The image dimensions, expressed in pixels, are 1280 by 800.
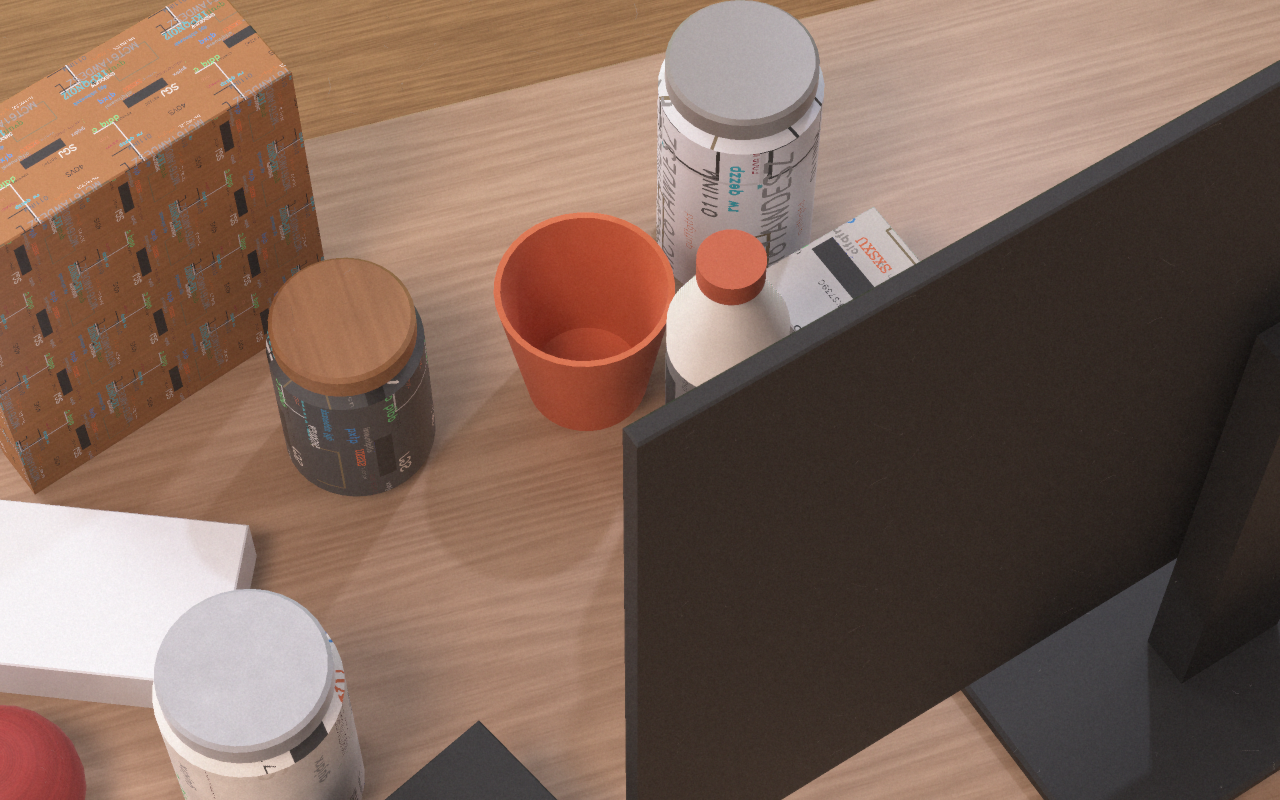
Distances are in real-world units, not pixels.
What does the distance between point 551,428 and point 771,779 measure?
10.79 inches

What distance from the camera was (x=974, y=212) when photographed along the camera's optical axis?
1453mm

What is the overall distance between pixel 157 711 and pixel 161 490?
0.20m

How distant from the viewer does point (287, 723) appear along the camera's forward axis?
46.44 inches

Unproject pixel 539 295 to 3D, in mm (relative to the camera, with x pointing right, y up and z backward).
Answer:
(-47, 49, -1383)

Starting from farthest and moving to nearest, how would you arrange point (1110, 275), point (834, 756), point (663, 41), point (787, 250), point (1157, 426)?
point (663, 41) > point (787, 250) > point (834, 756) > point (1157, 426) > point (1110, 275)

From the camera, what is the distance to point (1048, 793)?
1.29 metres

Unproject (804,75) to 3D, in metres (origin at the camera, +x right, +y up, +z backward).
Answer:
(0.073, 0.145, -1.309)

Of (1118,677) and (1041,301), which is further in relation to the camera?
(1118,677)

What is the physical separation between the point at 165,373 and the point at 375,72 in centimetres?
98.6

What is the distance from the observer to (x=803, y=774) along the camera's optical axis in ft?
3.92

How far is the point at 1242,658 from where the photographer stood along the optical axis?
132.2 centimetres

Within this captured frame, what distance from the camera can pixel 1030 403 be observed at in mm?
1017

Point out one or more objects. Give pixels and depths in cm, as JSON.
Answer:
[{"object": "cup", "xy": [584, 315], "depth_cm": 140.8}]

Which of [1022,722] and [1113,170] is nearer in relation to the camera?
[1113,170]

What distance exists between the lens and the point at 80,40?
2.34 m

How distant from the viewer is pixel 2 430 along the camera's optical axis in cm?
134.1

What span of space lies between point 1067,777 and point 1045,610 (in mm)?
118
